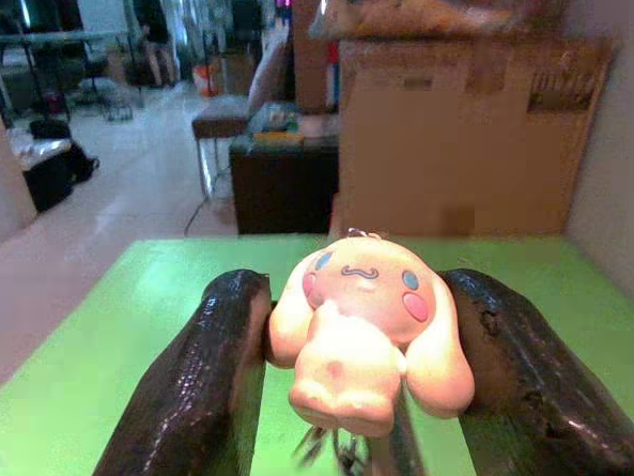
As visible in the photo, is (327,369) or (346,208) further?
(346,208)

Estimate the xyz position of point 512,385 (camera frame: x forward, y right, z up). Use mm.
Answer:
(65, 30, -23)

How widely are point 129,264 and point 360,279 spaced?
545mm

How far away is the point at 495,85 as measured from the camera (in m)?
0.517

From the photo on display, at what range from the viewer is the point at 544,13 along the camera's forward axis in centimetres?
57.9

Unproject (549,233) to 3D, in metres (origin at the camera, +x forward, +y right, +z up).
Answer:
(0.607, 0.330, 0.006)

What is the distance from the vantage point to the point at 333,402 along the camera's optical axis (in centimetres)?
7.6

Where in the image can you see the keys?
(339, 449)

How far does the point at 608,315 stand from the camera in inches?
17.92

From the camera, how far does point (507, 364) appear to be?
0.220 ft

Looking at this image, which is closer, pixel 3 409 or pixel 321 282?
pixel 321 282

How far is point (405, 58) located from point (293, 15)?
0.835 meters

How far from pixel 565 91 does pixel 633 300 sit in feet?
0.836

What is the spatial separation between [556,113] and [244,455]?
584 mm

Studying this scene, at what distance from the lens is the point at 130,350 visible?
0.419 meters

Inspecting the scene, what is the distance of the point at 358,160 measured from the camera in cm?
57.1

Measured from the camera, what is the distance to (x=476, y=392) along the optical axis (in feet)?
0.252

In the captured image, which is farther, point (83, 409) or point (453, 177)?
point (453, 177)
